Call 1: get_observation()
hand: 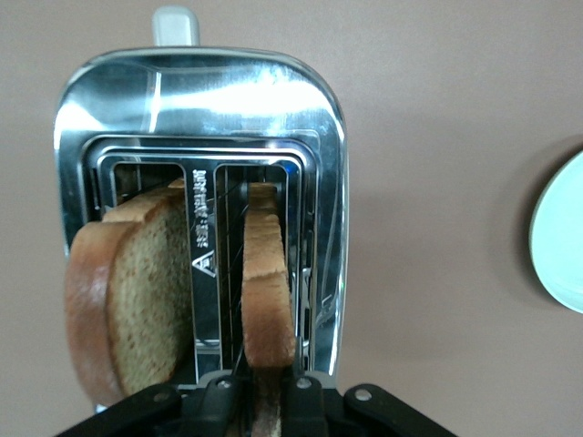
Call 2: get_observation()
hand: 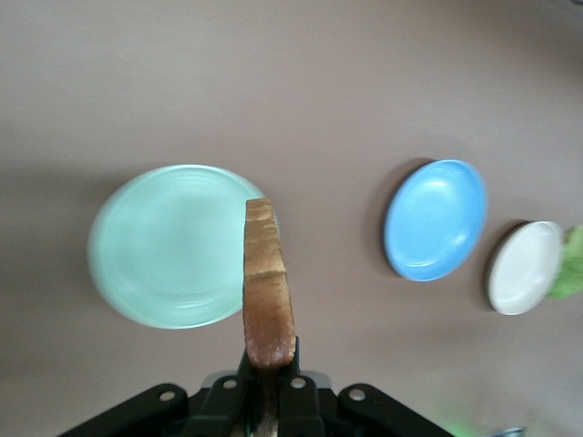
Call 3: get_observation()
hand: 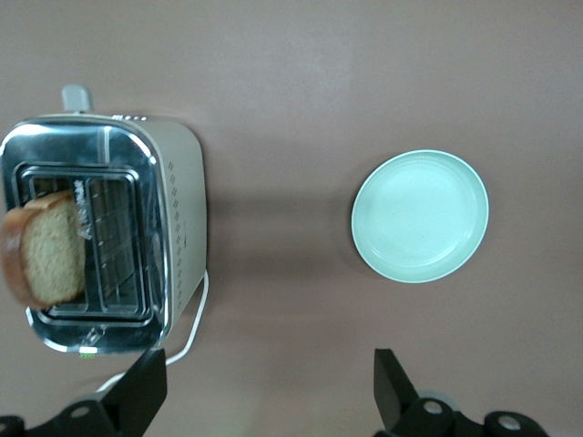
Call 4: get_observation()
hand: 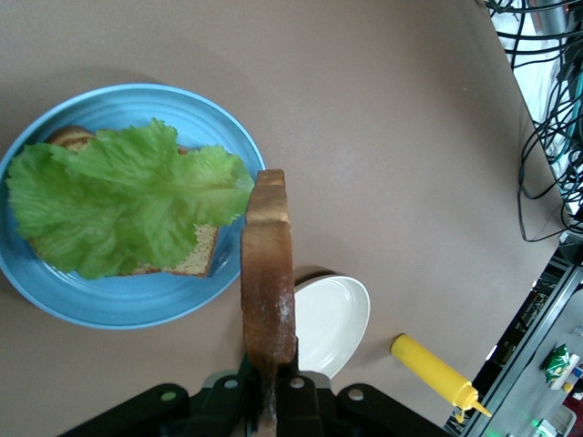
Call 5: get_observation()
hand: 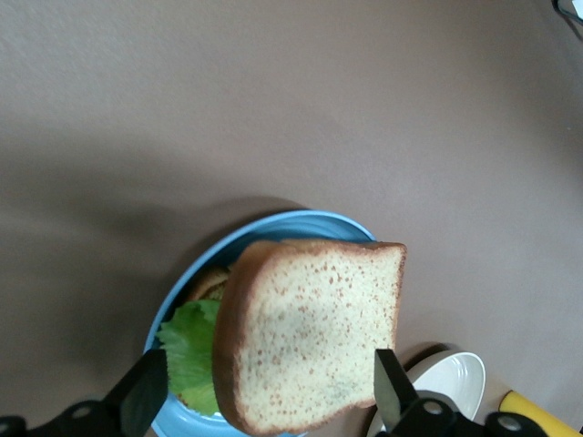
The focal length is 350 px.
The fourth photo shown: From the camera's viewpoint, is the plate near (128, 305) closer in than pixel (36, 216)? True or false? False
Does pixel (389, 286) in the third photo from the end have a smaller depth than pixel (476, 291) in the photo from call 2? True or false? True
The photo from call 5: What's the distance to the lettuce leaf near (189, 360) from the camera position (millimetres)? 204 millimetres
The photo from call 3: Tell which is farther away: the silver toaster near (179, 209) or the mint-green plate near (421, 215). The mint-green plate
